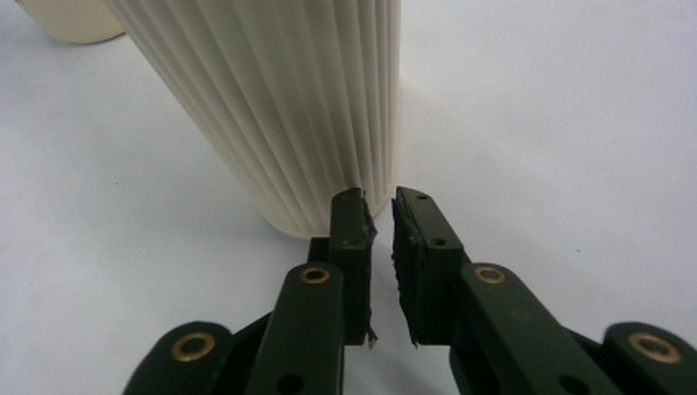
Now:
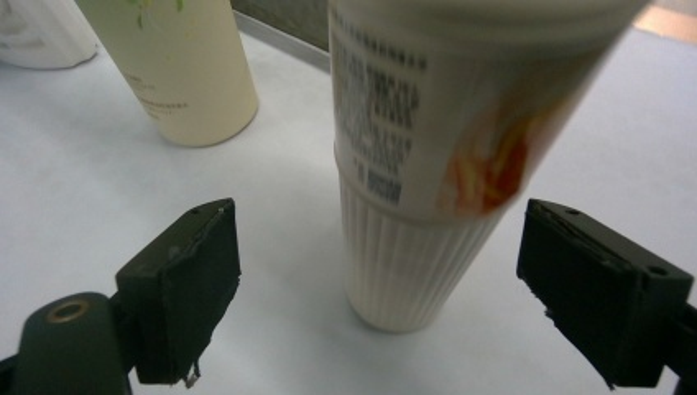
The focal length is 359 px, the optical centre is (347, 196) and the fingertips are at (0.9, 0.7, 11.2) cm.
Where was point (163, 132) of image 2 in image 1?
[46, 29]
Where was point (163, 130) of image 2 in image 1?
[46, 27]
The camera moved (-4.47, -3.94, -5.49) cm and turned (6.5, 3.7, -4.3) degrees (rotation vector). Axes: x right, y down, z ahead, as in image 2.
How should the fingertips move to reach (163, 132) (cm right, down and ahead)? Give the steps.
Same point in image 1: (46, 29)
Lens distortion: small
Without the rotation = (46, 29) rotated by (-6.5, -3.7, 4.3) degrees = (33, 46)
Shift in x = 33 − 163 = -130 px
Pixels from centre = 33 − 347 = -314 px
Depth = (focal length × move right − pixels from centre × move ahead) ÷ shift = (359 × (-4.47) − (-314) × (-5.49)) ÷ (-130) = (-1604.73 − 1723.86) ÷ (-130) = -3328.59 ÷ (-130) = 25.6 cm
Right of the camera = (x − centre x) × depth ÷ focal length = (163 − 347) × 25.6 ÷ 359 = -13.1 cm
Down from the camera = (y − centre y) × depth ÷ focal length = (132 − 196) × 25.6 ÷ 359 = -4.6 cm
Offset = (right, down, depth) − fingertips = (-13.1, -4.6, 25.6) − (0.9, 0.7, 11.2) = (-14.0, -5.3, 14.4) cm
Between the fingers? no
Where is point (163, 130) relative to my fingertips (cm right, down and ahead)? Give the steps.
Same point in image 1: (46, 27)
Lens distortion: small
Without the rotation = (46, 27) rotated by (-6.5, -3.7, 4.3) degrees = (33, 44)
Shift in x = 33 − 163 = -130 px
Pixels from centre = 33 − 347 = -314 px
Depth = (focal length × move right − pixels from centre × move ahead) ÷ shift = (359 × (-4.47) − (-314) × (-5.49)) ÷ (-130) = (-1604.73 − 1723.86) ÷ (-130) = -3328.59 ÷ (-130) = 25.6 cm
Right of the camera = (x − centre x) × depth ÷ focal length = (163 − 347) × 25.6 ÷ 359 = -13.1 cm
Down from the camera = (y − centre y) × depth ÷ focal length = (130 − 196) × 25.6 ÷ 359 = -4.7 cm
Offset = (right, down, depth) − fingertips = (-13.1, -4.7, 25.6) − (0.9, 0.7, 11.2) = (-14.0, -5.4, 14.4) cm
Between the fingers? no
